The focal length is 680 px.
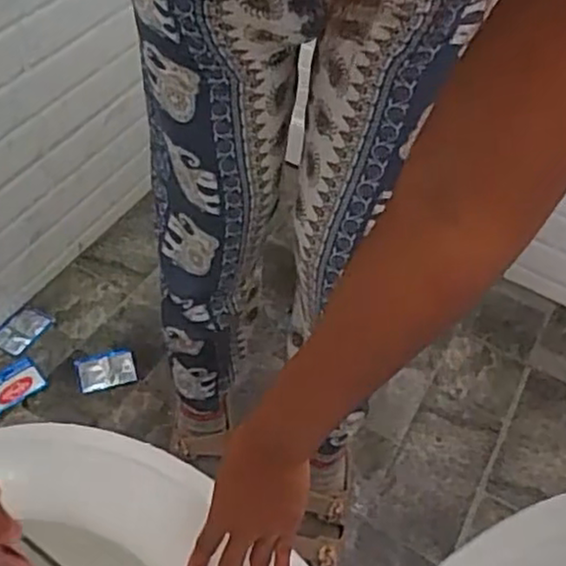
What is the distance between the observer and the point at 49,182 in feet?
3.516

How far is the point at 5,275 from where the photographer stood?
1.086 metres

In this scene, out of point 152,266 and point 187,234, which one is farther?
point 152,266

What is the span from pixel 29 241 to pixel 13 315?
132 millimetres

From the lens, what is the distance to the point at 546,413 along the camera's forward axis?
3.748 ft

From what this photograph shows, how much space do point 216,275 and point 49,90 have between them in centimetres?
47.8

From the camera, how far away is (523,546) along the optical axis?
0.354 m

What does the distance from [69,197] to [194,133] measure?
1.999 ft

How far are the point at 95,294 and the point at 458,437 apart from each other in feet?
2.137

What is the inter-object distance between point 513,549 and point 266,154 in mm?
386

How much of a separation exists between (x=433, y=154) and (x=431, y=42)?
0.206 m

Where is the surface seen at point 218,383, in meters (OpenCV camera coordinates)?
(-0.085, 0.130, 0.903)

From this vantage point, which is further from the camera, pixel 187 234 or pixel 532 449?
pixel 532 449

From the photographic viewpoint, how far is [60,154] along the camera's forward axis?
3.495 feet

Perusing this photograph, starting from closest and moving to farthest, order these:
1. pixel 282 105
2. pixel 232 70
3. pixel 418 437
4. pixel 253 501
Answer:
pixel 253 501 < pixel 232 70 < pixel 282 105 < pixel 418 437

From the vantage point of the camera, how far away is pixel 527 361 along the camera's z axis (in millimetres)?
1205

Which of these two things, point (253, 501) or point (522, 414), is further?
point (522, 414)

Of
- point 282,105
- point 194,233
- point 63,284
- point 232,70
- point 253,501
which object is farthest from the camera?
point 63,284

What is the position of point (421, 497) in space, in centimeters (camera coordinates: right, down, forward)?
(20.4, 31.6, 103.3)

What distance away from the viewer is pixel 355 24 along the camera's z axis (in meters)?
0.513

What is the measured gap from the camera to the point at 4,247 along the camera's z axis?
41.65 inches

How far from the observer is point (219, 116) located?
0.574 meters

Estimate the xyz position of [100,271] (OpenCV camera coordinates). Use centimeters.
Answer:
(-33.0, -2.2, 123.3)
